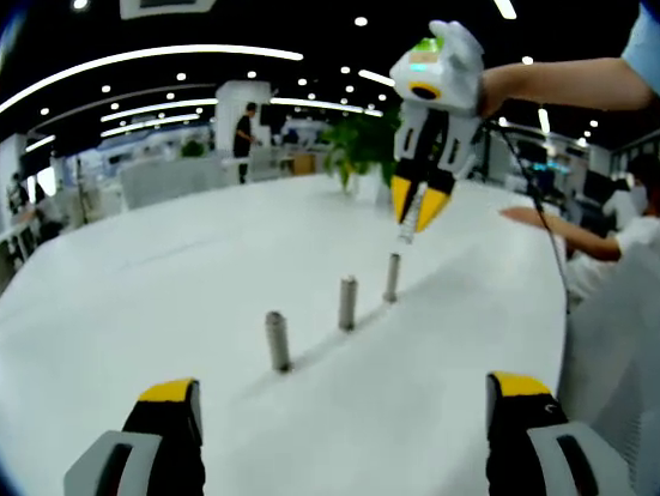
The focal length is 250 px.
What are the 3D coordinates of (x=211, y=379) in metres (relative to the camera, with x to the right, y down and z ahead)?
(-0.102, 0.110, 0.179)

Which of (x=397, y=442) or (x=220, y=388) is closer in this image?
(x=397, y=442)

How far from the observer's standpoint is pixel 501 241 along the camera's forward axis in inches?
19.35

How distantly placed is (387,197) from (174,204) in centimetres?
74.0

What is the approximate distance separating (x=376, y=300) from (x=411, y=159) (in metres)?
0.16

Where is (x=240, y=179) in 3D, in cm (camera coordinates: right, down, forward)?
(-104.3, -80.6, 276.2)

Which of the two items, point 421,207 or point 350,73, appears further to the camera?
point 350,73

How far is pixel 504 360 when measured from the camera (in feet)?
0.62

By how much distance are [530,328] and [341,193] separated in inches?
29.03

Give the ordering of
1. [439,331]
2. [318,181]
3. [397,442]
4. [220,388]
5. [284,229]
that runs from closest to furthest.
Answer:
[397,442]
[220,388]
[439,331]
[284,229]
[318,181]

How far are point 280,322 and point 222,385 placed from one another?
3.16 inches

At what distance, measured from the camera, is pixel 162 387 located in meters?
0.08

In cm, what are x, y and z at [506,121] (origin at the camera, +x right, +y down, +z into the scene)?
(375.2, -282.0, 405.1)

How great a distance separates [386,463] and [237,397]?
0.12m

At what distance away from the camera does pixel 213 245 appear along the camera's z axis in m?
0.45

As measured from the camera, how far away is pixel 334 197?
31.93 inches

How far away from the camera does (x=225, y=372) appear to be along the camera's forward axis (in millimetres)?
189

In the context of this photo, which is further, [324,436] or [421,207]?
[421,207]

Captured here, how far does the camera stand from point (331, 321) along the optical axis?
0.26m

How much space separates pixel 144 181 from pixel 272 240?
79.3 cm

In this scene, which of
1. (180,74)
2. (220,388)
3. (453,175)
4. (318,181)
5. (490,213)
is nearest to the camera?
(220,388)

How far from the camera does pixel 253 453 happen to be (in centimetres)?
12.3

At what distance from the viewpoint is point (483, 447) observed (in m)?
0.11
